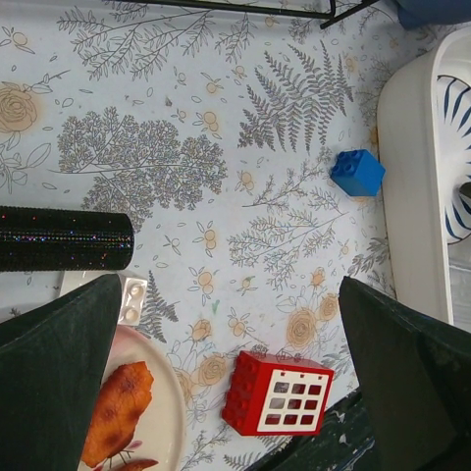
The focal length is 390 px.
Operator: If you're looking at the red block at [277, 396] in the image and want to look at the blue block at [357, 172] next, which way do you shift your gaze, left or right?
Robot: Right.
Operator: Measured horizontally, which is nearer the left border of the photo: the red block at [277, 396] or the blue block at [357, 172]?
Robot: The red block.
